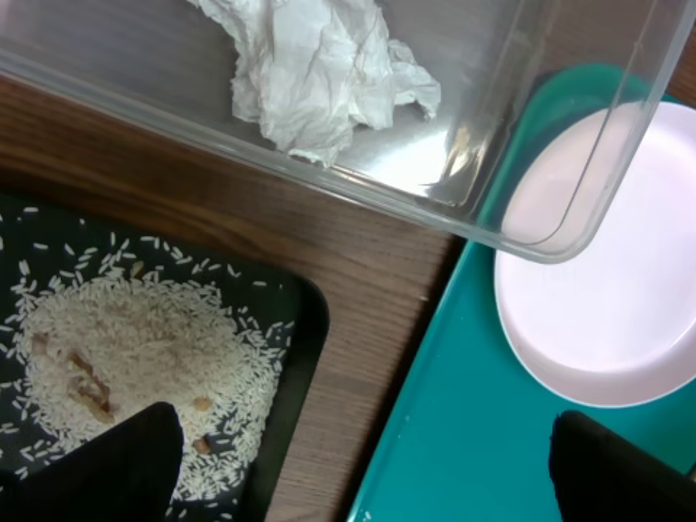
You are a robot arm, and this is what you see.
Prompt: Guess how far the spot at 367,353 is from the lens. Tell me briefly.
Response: 282mm, roughly.

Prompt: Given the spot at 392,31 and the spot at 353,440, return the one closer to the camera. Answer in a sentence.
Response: It looks like the spot at 392,31 is nearer.

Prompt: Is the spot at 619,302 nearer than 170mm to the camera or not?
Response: No.

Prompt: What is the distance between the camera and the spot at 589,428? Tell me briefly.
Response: 81mm or so.

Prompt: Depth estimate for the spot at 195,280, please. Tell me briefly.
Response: 255mm from the camera.

